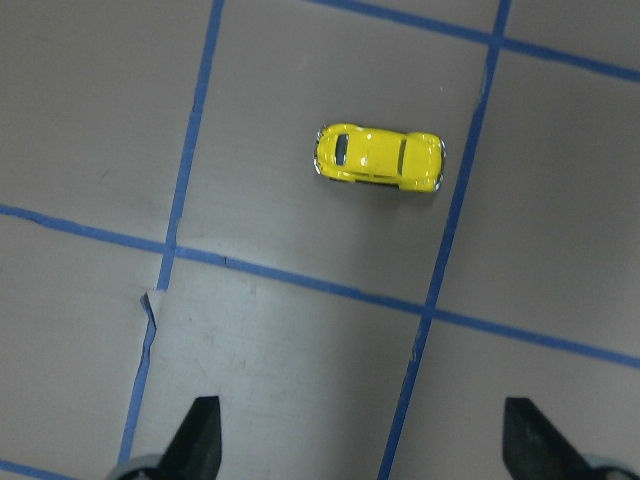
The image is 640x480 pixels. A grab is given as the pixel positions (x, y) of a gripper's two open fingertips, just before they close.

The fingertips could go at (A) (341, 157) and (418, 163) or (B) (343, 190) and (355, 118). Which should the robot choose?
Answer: B

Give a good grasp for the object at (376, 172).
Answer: [[373, 198], [385, 121]]

